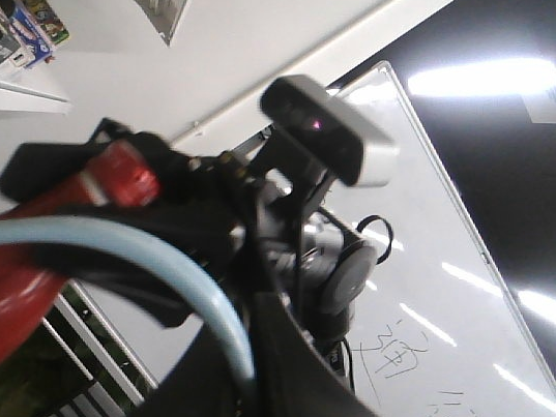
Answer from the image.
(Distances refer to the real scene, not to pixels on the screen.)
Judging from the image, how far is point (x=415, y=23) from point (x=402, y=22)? 4.6 cm
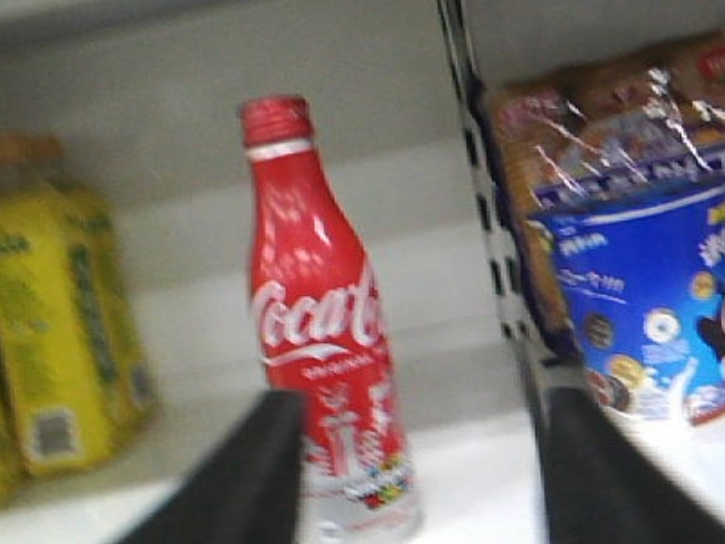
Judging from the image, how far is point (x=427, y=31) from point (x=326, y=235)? 32.1 cm
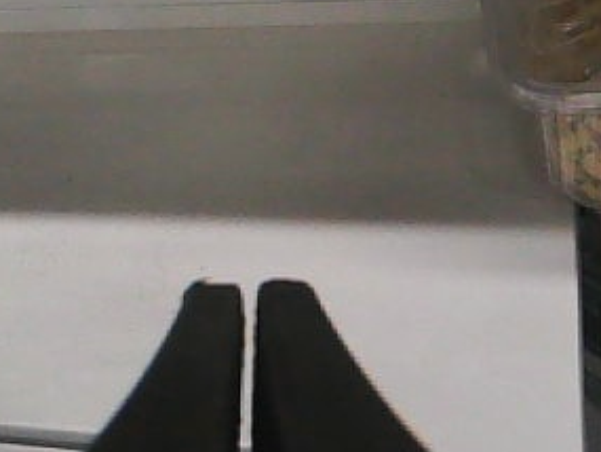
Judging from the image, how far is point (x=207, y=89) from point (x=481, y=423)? 30.3 cm
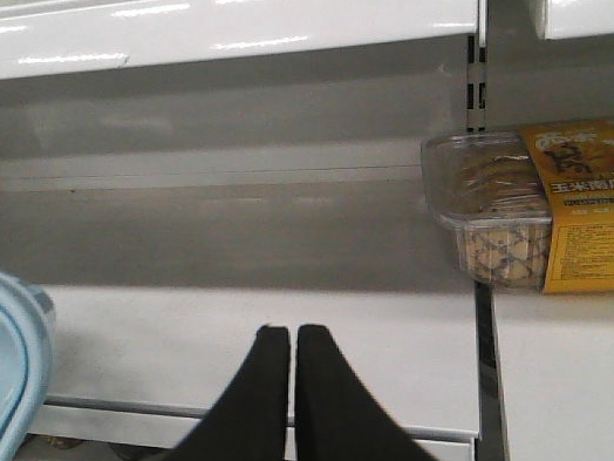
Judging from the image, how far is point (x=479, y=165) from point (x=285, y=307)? 20.9 cm
